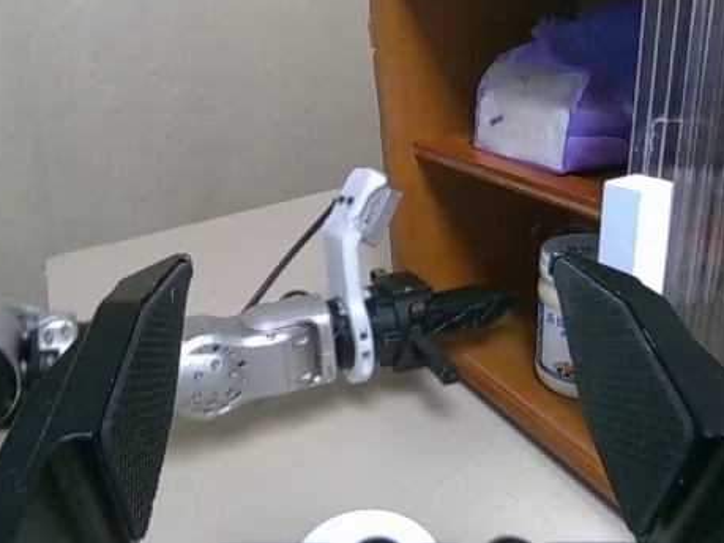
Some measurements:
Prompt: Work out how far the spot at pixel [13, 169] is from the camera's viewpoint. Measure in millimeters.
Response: About 859 mm

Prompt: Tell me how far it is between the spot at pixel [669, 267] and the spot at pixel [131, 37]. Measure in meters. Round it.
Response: About 0.83 m

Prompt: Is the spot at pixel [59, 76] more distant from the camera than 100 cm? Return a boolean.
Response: False

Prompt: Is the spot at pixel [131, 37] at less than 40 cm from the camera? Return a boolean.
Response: False

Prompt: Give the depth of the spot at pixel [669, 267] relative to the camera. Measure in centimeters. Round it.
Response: About 27 cm

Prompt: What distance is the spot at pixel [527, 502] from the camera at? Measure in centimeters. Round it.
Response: About 35 cm

